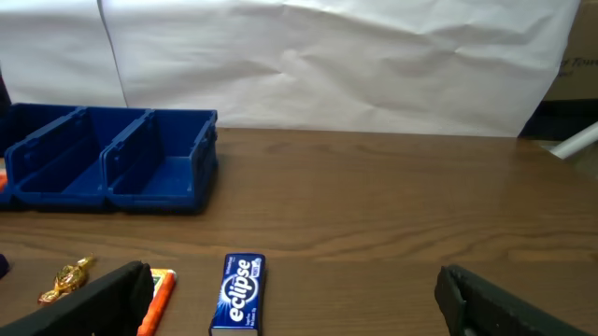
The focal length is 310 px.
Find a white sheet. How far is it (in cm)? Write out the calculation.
Location: (308, 64)
Endpoints: (119, 68), (559, 68)
Span in the image = 559 - 119 = 440 px
True span ≈ 80.2 cm
Distance from the camera = focal length × true span / span in the image = 310 × 80.2 / 440 = 56.5 cm
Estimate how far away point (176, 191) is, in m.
0.409
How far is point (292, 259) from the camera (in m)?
0.322
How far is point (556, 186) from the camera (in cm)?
48.5
